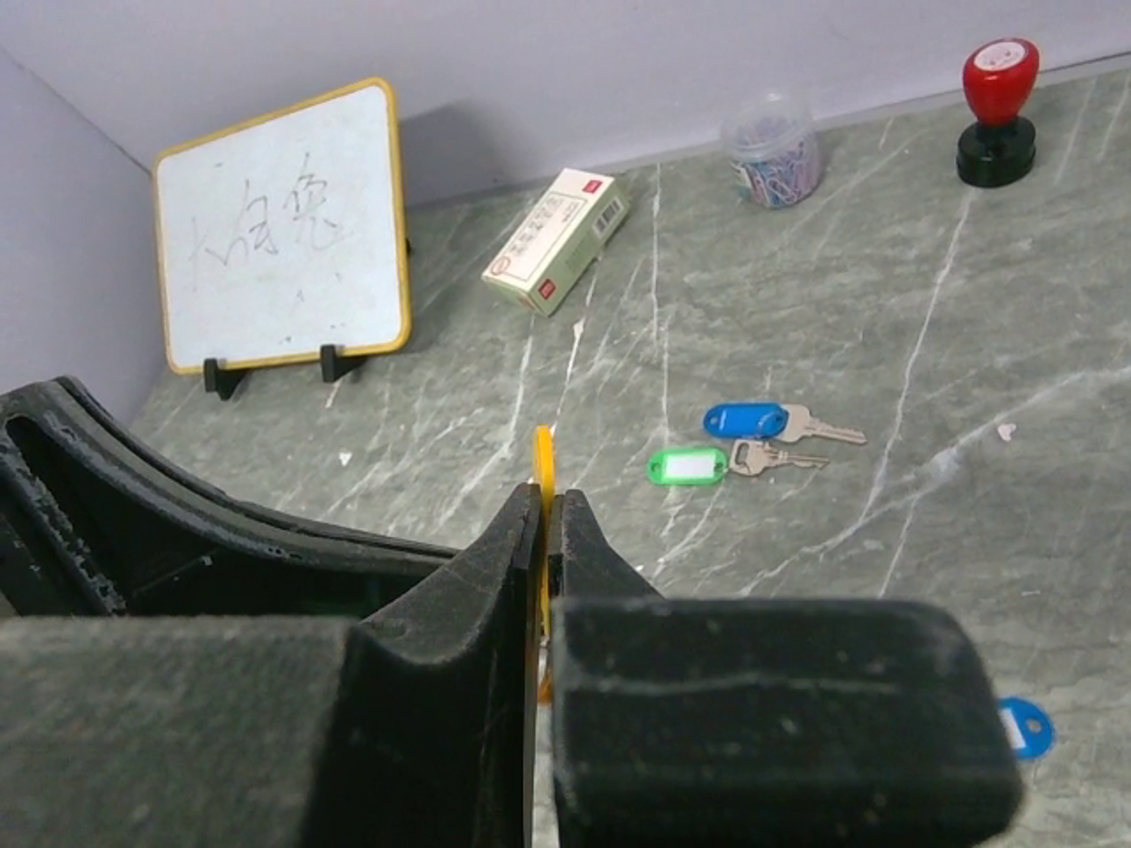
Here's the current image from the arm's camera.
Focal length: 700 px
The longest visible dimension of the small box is 0.116 meters.
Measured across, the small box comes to 0.061 meters.
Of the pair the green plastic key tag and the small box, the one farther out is the small box.
